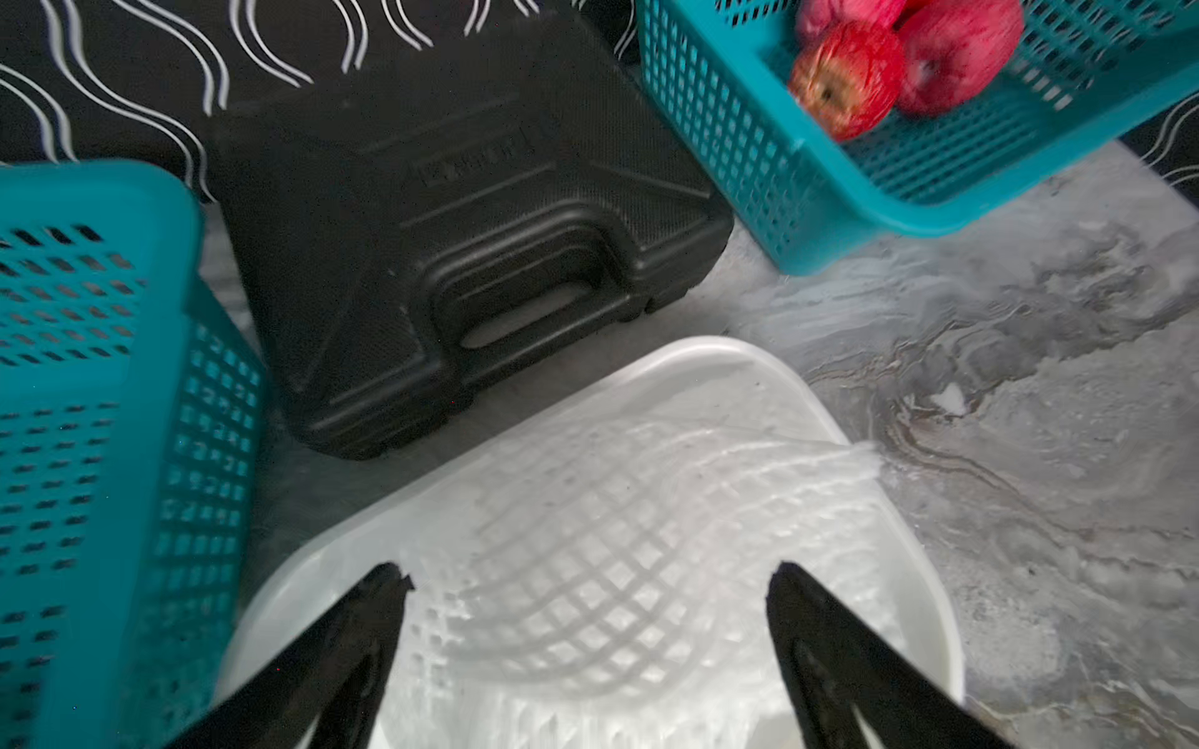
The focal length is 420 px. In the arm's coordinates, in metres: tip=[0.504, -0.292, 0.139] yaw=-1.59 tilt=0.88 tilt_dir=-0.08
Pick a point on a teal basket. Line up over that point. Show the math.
Teal basket: at (131, 370)
Going straight down, the gripper lands at: (573, 570)
Offset right in the picture: about -0.138 m
Offset up in the picture: about 0.055 m
Picture right, in the arm's axes = (cos(yaw), sin(yaw)) = (cos(-1.59), sin(-1.59)) = (-0.019, -1.000)
Picture up, in the arm's axes = (-sin(yaw), cos(yaw)) = (1.000, -0.019)
Move = offset right * picture right + offset up * picture up = -0.138 * (-0.019, -1.000) + 0.055 * (1.000, -0.019) = (0.058, 0.137) m
Goal = tip + move = (0.504, -0.292) + (0.058, 0.137) = (0.562, -0.155) m
Length of the move = sqrt(0.058^2 + 0.137^2) = 0.149 m
Already lined up (within 0.02 m)? 0.149 >= 0.02, so no
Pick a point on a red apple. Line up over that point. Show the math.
Red apple: at (847, 73)
Going straight down, the gripper lands at: (573, 570)
Offset right in the picture: about 0.171 m
Offset up in the picture: about 0.272 m
Picture right, in the arm's axes = (cos(yaw), sin(yaw)) = (cos(-1.59), sin(-1.59)) = (-0.019, -1.000)
Picture up, in the arm's axes = (-sin(yaw), cos(yaw)) = (1.000, -0.019)
Move = offset right * picture right + offset up * picture up = 0.171 * (-0.019, -1.000) + 0.272 * (1.000, -0.019) = (0.269, -0.176) m
Goal = tip + move = (0.504, -0.292) + (0.269, -0.176) = (0.773, -0.468) m
Length of the move = sqrt(0.269^2 + (-0.176)^2) = 0.321 m
Already lined up (within 0.02 m)? 0.321 >= 0.02, so no
